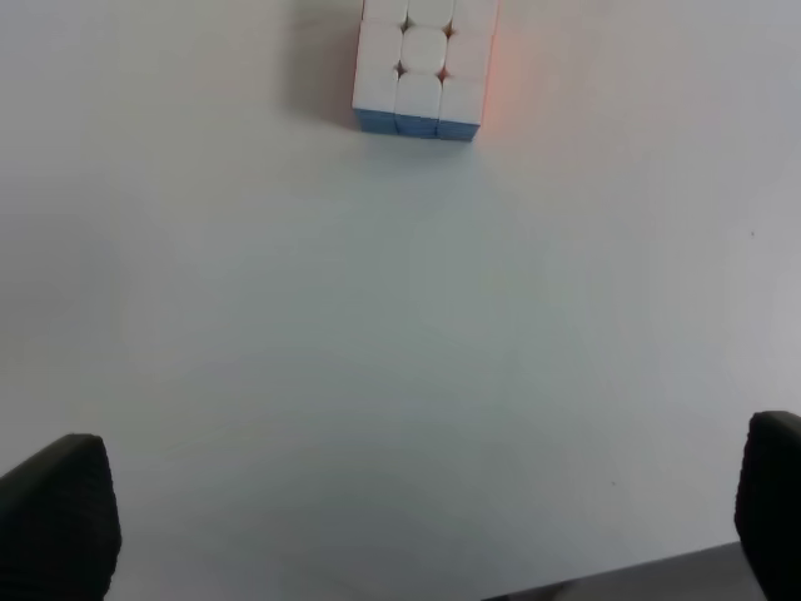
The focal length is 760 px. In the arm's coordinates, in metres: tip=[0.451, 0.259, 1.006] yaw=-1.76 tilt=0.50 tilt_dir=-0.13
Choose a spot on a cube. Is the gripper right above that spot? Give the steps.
Cube: at (421, 69)
Spot straight below the gripper: (428, 404)
Error right in the image ~ 0.001 m
Error up in the image ~ 0.143 m
Image right, in the arm's axes = (cos(yaw), sin(yaw)) = (cos(-1.76), sin(-1.76)) = (-0.188, -0.982)
Image up, in the arm's axes = (-sin(yaw), cos(yaw)) = (0.982, -0.188)
Move = error right * image right + error up * image up = 0.001 * (-0.188, -0.982) + 0.143 * (0.982, -0.188) = (0.140, -0.028) m
Target = tip + move = (0.451, 0.259) + (0.140, -0.028) = (0.591, 0.231) m
Length of the move = sqrt(0.140**2 + (-0.028)**2) = 0.143 m
Lined up (within 0.02 m)? 0.143 >= 0.02, so no
